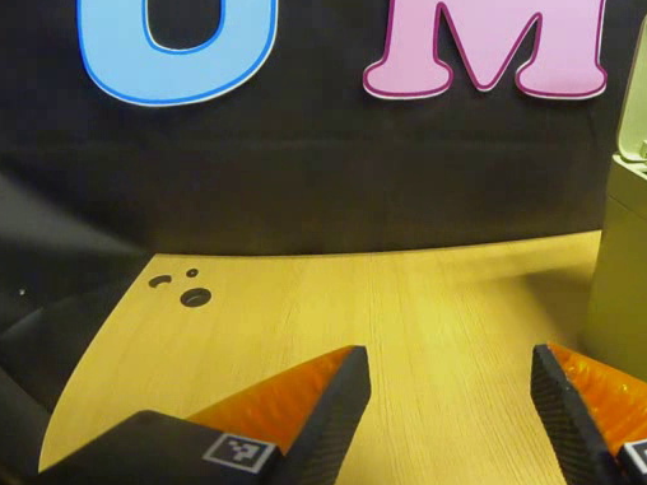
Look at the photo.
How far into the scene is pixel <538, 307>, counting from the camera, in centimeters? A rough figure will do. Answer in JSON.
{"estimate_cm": 51}
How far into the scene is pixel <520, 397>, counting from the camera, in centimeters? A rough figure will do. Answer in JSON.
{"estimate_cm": 38}
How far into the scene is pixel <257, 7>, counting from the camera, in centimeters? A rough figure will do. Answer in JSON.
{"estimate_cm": 40}
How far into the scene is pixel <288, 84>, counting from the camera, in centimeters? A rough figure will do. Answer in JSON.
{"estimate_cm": 47}
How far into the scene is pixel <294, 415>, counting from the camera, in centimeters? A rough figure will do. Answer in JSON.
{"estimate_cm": 11}
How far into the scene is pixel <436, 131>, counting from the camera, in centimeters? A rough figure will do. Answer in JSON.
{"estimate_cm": 51}
